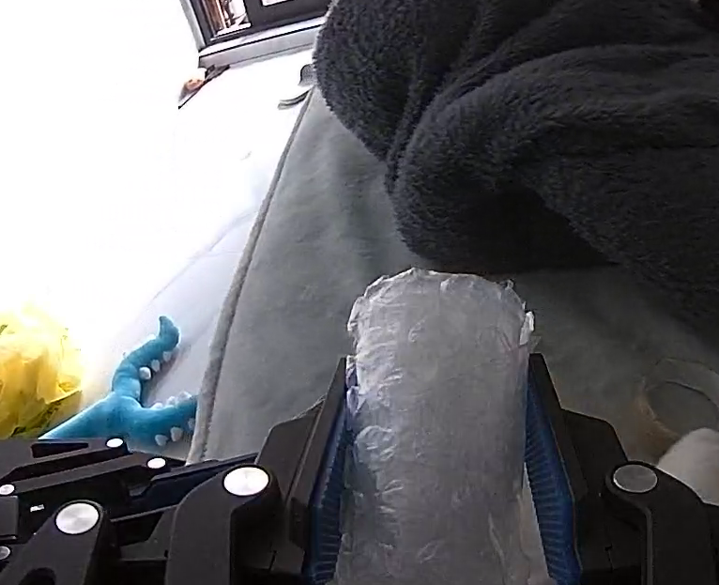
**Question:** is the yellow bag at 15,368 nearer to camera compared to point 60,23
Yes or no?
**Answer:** Yes

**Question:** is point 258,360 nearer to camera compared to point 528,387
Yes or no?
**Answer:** No

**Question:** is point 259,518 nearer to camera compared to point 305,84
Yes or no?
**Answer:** Yes

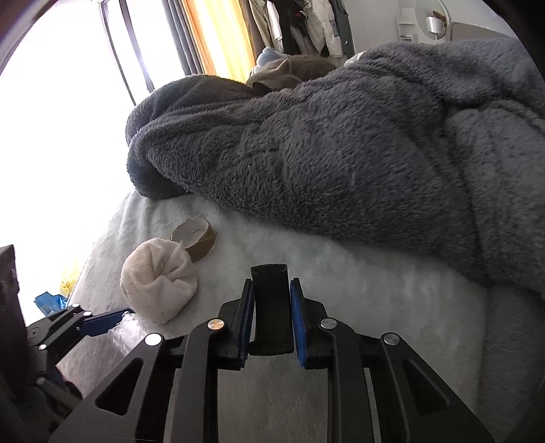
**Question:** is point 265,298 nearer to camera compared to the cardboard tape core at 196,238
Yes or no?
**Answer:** Yes

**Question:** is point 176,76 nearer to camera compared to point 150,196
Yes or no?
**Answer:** No

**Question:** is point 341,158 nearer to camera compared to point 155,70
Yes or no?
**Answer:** Yes

